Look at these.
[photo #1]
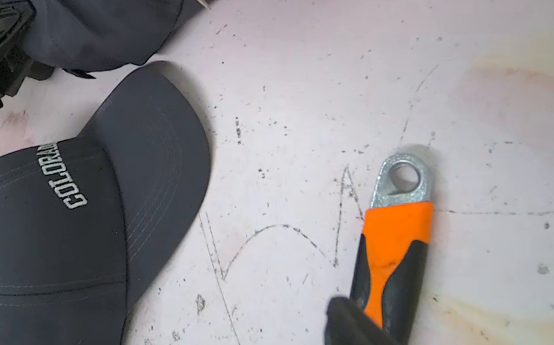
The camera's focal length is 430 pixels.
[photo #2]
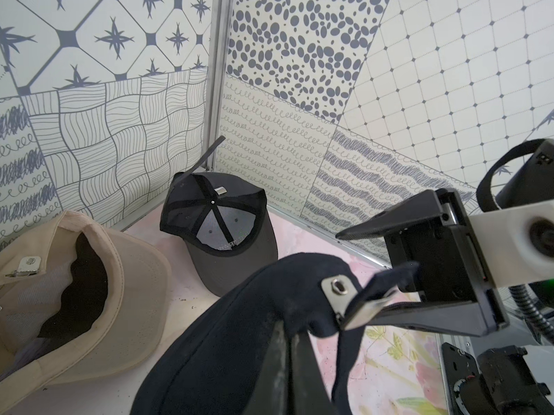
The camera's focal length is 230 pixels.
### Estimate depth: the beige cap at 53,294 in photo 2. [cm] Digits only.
37.9

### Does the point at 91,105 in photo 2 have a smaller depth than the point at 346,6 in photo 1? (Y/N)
N

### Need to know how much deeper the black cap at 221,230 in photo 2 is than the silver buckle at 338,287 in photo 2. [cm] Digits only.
47.1

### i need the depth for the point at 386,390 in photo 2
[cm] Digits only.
41.4

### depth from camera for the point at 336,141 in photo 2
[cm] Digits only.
58.4

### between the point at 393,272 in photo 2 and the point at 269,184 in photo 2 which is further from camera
point at 269,184 in photo 2

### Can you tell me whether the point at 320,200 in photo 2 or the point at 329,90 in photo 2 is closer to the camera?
point at 329,90 in photo 2

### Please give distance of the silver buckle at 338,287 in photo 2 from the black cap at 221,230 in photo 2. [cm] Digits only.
49.7

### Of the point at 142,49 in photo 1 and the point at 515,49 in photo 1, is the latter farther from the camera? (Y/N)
N

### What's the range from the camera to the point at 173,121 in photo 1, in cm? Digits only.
31.5

